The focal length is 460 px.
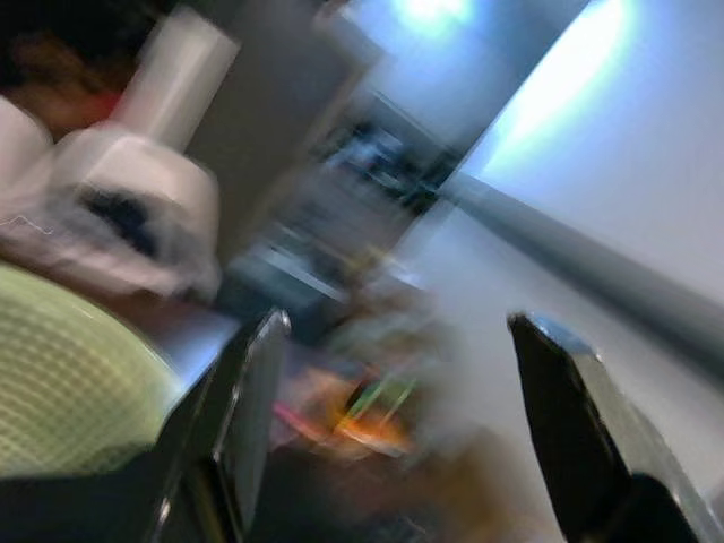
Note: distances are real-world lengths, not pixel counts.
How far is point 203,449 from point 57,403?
0.38 meters

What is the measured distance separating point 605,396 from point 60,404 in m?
0.41

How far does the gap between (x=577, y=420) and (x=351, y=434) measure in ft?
2.05

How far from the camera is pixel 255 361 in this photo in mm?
89

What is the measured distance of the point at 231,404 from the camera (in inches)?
2.90

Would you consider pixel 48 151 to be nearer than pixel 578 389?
No

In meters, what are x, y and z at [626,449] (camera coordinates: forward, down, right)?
(0.066, 0.026, 0.038)

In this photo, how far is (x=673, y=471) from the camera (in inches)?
2.50

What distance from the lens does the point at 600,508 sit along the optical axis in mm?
71

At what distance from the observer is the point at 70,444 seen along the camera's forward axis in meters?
0.37

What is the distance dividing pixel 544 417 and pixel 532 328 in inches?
0.72

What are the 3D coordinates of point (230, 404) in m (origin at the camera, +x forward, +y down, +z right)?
(0.074, 0.022, -0.022)

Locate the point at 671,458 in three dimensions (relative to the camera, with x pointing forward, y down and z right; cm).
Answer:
(6.5, 2.7, 4.4)

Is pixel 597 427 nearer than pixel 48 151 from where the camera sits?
Yes

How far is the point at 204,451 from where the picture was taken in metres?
0.07

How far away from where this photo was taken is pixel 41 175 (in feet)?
2.50

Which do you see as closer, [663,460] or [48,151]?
[663,460]

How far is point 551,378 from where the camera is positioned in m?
0.09

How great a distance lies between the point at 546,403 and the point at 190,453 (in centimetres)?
6.3

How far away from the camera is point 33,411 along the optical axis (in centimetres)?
36.4
